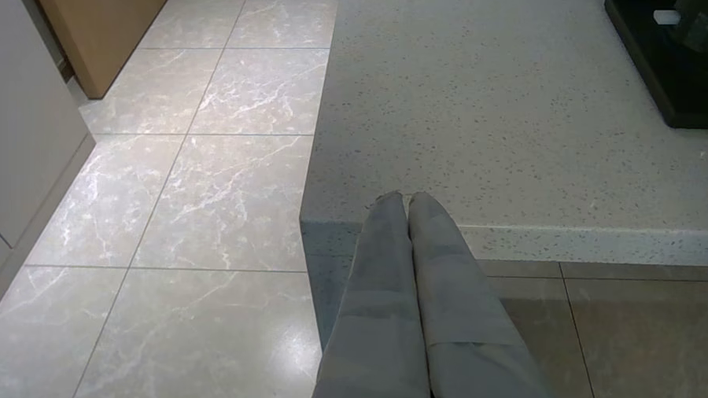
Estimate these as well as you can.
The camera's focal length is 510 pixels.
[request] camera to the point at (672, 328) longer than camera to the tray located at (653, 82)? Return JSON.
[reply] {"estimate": true}
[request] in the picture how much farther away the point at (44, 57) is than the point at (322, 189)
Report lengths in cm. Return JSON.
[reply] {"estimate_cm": 115}
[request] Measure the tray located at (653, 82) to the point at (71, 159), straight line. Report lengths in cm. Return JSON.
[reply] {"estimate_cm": 171}
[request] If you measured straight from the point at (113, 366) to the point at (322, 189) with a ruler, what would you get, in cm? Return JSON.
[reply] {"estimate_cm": 107}
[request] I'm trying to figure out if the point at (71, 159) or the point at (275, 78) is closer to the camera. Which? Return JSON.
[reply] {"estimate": "point at (71, 159)"}
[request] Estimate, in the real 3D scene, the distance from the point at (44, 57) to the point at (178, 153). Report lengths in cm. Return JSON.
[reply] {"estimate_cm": 47}
